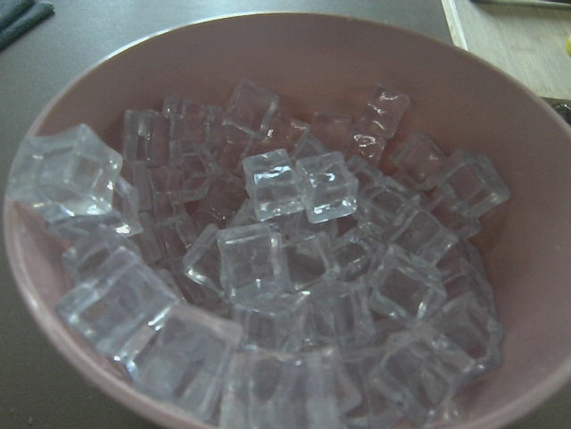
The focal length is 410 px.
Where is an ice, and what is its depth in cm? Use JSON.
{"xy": [54, 185], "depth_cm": 13.5}
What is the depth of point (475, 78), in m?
0.197
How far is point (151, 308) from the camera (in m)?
0.113
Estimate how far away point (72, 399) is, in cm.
18.3
